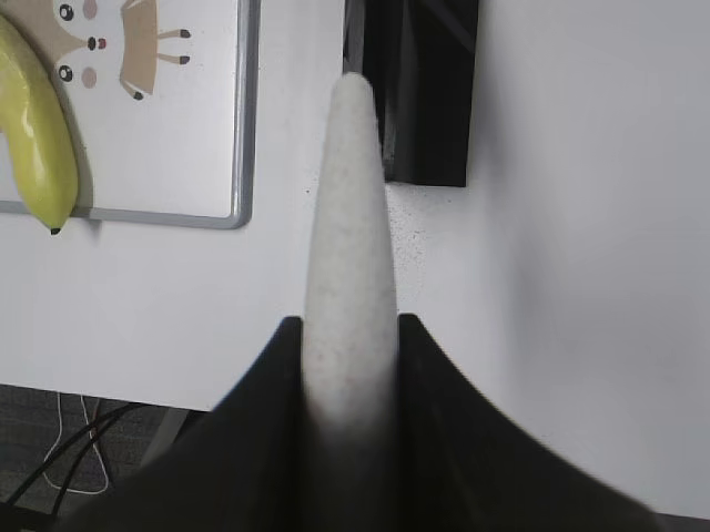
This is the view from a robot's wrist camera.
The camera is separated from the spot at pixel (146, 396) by 15.1 inches.
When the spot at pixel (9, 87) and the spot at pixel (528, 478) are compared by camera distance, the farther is the spot at pixel (9, 87).
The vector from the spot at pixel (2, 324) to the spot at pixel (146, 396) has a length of 4.7 inches.
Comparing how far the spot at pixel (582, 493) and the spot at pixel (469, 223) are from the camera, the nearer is the spot at pixel (582, 493).
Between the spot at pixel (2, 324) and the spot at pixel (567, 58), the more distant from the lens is the spot at pixel (2, 324).
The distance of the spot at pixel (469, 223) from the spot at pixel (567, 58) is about 4.2 inches.
